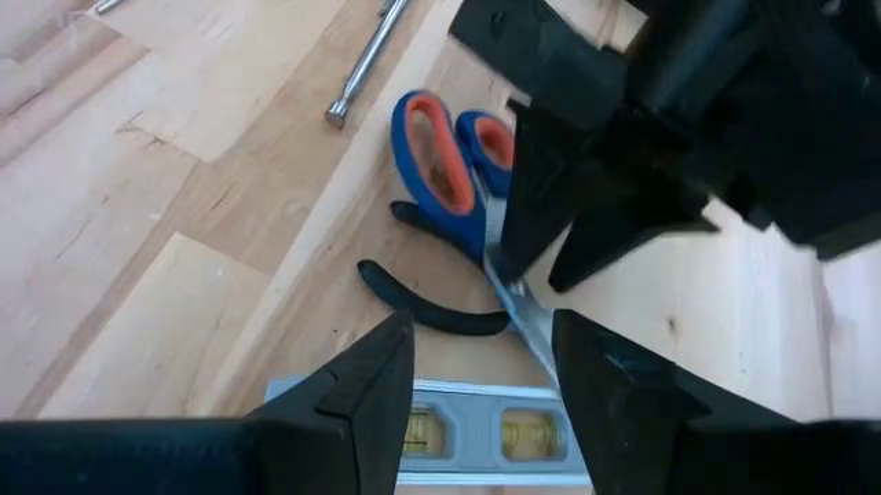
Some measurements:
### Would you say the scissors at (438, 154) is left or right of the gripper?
Left

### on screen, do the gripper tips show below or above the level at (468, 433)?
Above

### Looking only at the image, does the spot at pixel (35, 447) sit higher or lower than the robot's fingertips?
Lower

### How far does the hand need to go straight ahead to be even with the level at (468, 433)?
5.2 centimetres

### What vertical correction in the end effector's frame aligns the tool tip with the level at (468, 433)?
8.3 centimetres down

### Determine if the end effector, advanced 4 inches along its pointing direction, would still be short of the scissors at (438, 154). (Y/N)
Y

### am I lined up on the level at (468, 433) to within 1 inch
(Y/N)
N

